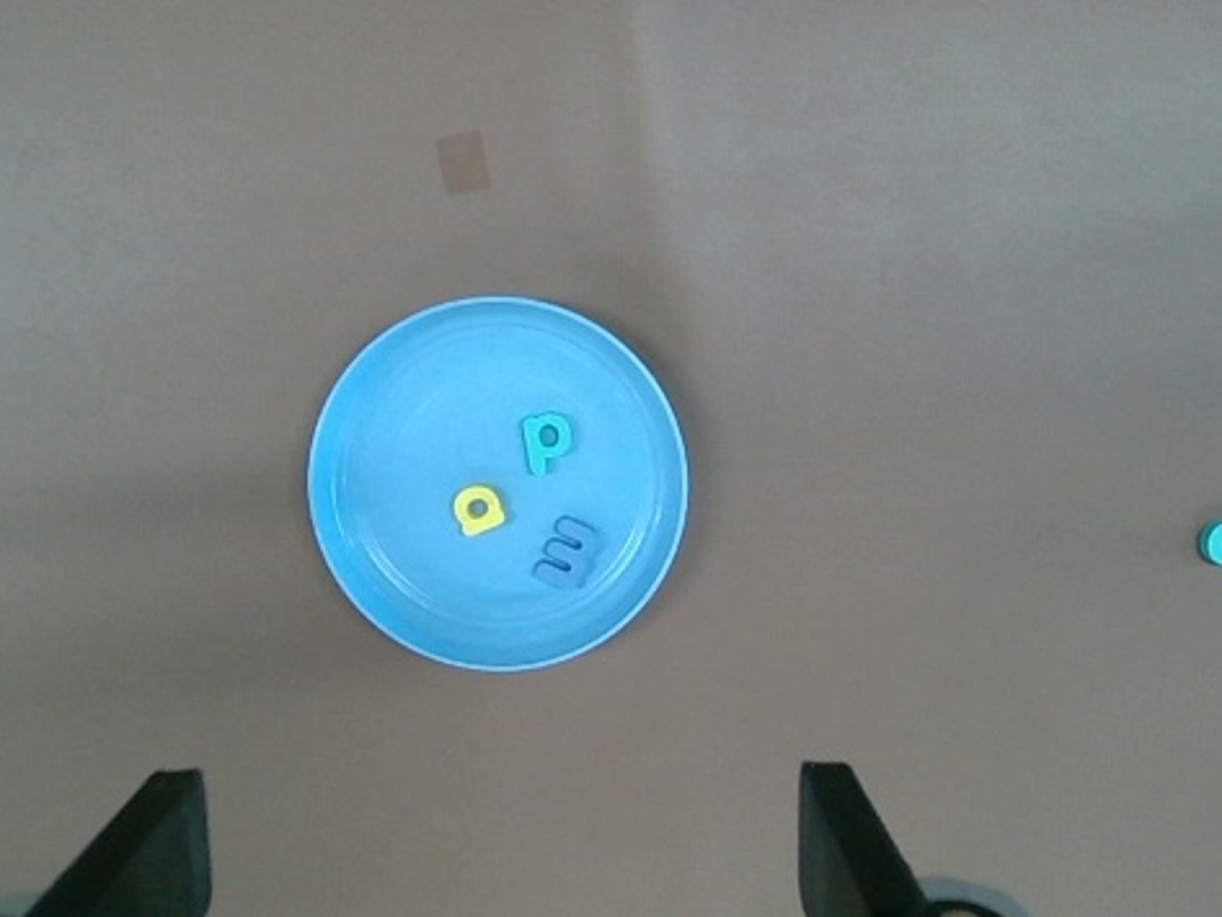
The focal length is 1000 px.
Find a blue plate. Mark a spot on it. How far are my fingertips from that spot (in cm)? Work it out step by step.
Where the fingertips would meet: pixel (508, 784), depth ≈ 16.4 cm
Blue plate: pixel (497, 448), depth ≈ 53.8 cm
Ahead = object depth − fingertip depth = 53.8 − 16.4 = 37.4 cm
Right of the fingertips ≈ -2.9 cm
Down from the fingertips ≈ -4.0 cm
Distance = √(ahead² + right² + down²) = √(37.4² + (-2.9)² + (-4.0)²) = 37.7 cm
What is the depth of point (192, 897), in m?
0.145
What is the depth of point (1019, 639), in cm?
55.2
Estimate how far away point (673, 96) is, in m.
0.520
